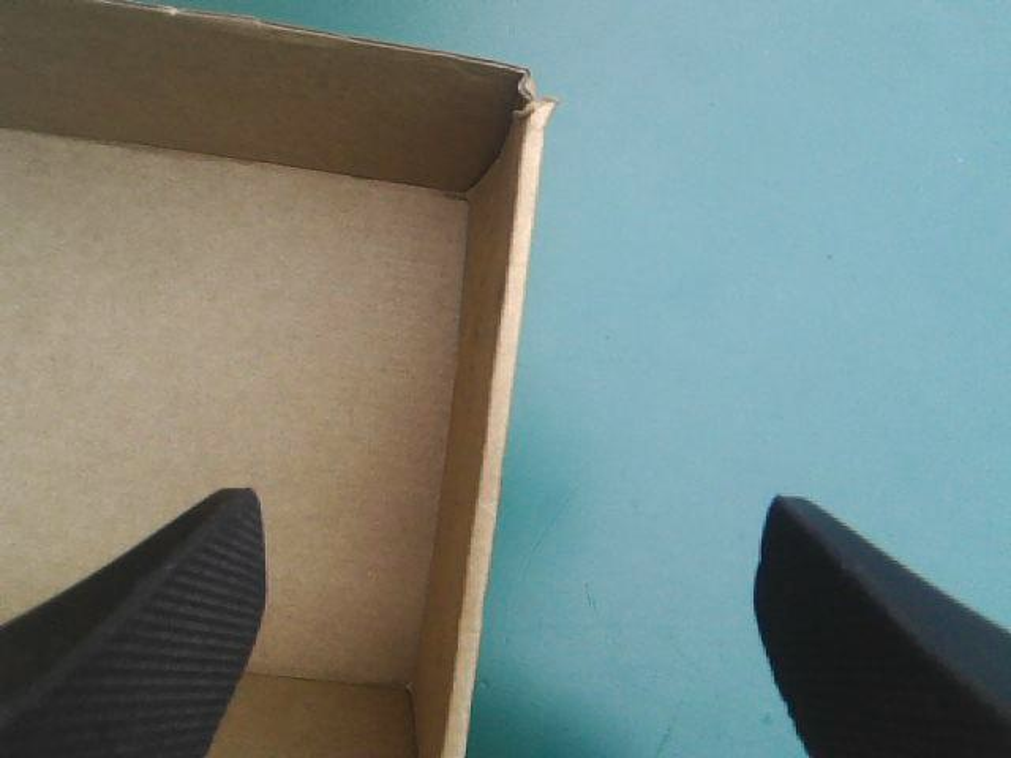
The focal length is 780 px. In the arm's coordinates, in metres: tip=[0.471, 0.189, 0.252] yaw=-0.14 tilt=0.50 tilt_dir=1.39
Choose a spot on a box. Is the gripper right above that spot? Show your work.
Box: at (264, 221)
Where the gripper would land: (495, 493)
Error right in the picture ≈ -0.082 m
Error up in the picture ≈ 0.092 m
Picture right, in the arm's axes = (cos(yaw), sin(yaw)) = (cos(-0.14), sin(-0.14)) = (0.990, -0.140)
Picture up, in the arm's axes = (-sin(yaw), cos(yaw)) = (0.140, 0.990)
Move = error right · picture right + error up · picture up = -0.082 · (0.990, -0.140) + 0.092 · (0.140, 0.990) = (-0.068, 0.103) m
Goal = tip + move = (0.471, 0.189) + (-0.068, 0.103) = (0.403, 0.292) m
Length of the move = √((-0.068)² + 0.103²) = 0.123 m
Lined up (within 0.02 m)? 0.123 ≥ 0.02, so no
